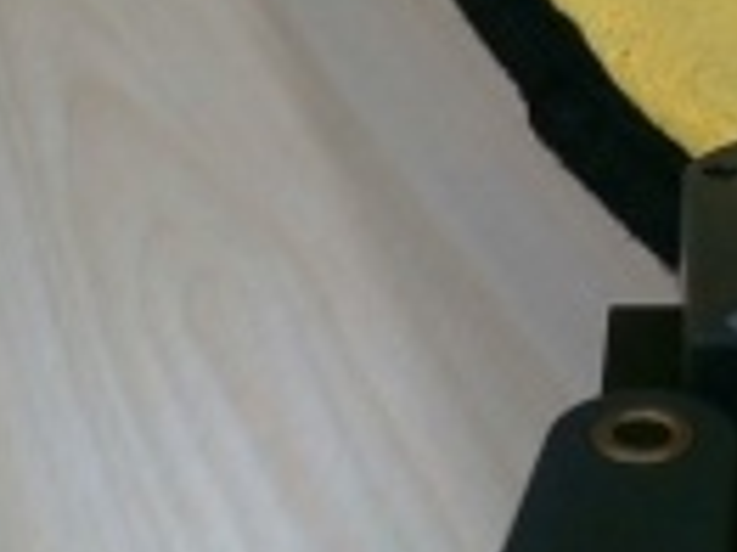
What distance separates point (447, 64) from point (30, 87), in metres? 0.076 m
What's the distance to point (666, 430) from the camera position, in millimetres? 71 mm
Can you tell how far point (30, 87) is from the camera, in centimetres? 23.6 cm
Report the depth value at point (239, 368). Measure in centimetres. 19.2 cm
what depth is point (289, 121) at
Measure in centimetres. 21.4 cm
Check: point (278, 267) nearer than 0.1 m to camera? no
